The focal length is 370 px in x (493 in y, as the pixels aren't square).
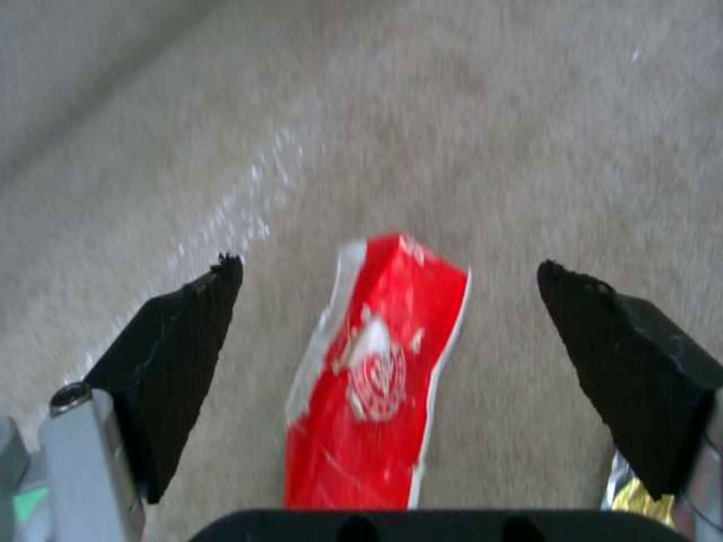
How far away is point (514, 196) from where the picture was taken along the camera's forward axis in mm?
290

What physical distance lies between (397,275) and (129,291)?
0.200 meters

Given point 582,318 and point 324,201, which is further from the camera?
point 324,201

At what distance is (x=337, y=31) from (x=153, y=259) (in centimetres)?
22.6

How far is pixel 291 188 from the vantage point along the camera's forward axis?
297mm

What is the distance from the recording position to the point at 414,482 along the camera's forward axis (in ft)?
0.697

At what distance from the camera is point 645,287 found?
0.264 m

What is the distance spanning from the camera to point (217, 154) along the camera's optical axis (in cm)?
30.9

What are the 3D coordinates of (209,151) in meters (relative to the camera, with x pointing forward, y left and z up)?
(0.310, 0.130, 0.078)

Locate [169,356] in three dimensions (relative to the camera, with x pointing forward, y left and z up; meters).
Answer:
(0.083, 0.044, -0.014)

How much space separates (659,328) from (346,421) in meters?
0.149

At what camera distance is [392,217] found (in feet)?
0.939

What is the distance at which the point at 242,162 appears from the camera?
1.004 ft

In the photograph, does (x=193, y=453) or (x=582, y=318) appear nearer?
(x=582, y=318)

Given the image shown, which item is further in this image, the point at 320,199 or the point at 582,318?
the point at 320,199

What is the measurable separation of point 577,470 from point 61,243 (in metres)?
0.391

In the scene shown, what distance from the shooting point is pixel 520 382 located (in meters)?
0.246
